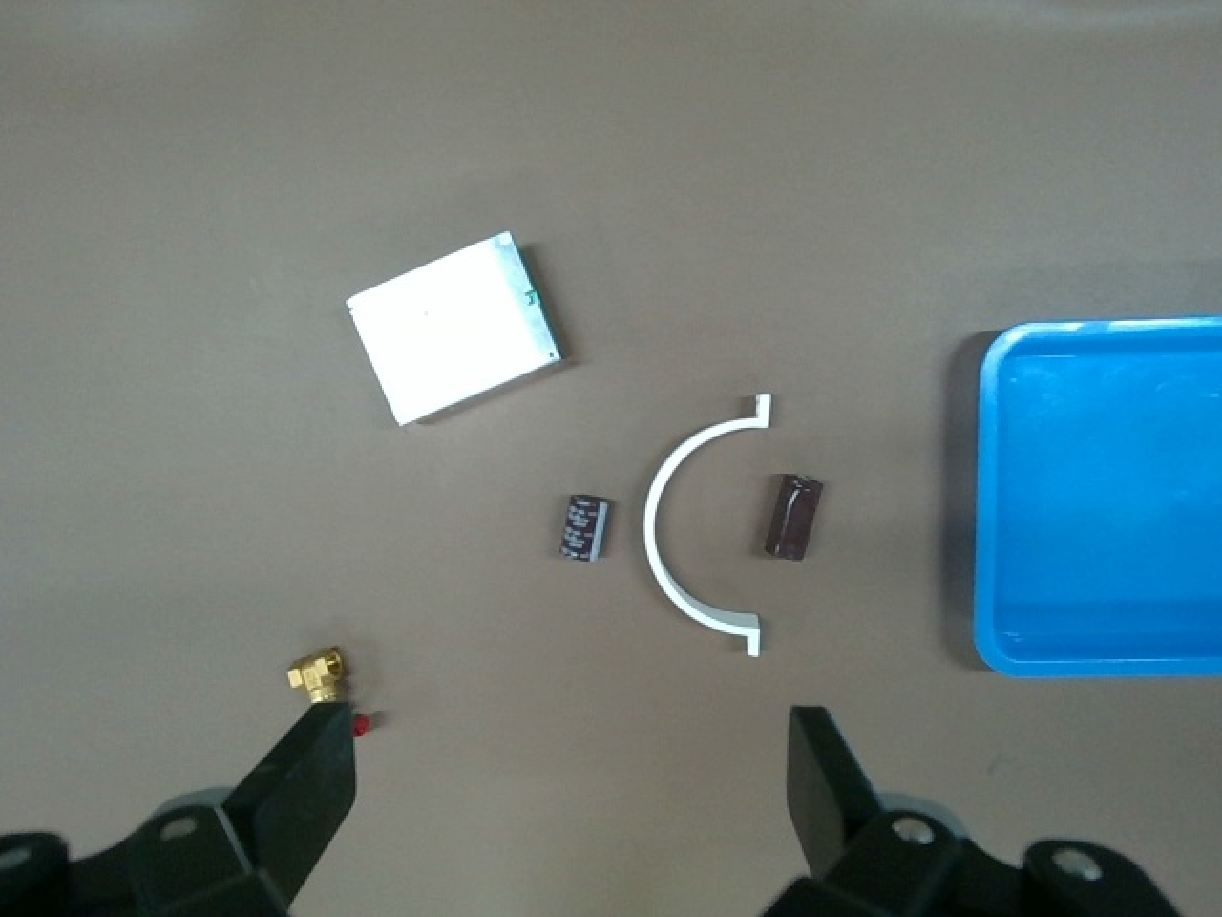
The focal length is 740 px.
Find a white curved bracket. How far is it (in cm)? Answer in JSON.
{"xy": [732, 621], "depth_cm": 56.9}
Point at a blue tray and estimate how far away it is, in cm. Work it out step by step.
Location: (1100, 411)
Edges: (1097, 321), (1097, 675)
Apparent span = 675 - 321 = 354 px
True span ~ 26.1 cm
Distance = focal length * true span / apparent span = 740 * 26.1 / 354 = 54.6 cm
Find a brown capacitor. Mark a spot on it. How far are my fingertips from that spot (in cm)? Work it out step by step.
Where the fingertips would meet: pixel (570, 746), depth ~ 16.4 cm
Brown capacitor: pixel (787, 543), depth ~ 55.4 cm
Ahead = object depth - fingertip depth = 55.4 - 16.4 = 39.0 cm
Right of the fingertips ~ 13.8 cm
Down from the fingertips ~ -0.5 cm
Distance = sqrt(ahead**2 + right**2 + down**2) = sqrt(39.0**2 + 13.8**2 + (-0.5)**2) = 41.4 cm
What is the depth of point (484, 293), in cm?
53.1
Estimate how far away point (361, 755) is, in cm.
61.5
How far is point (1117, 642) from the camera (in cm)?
56.1
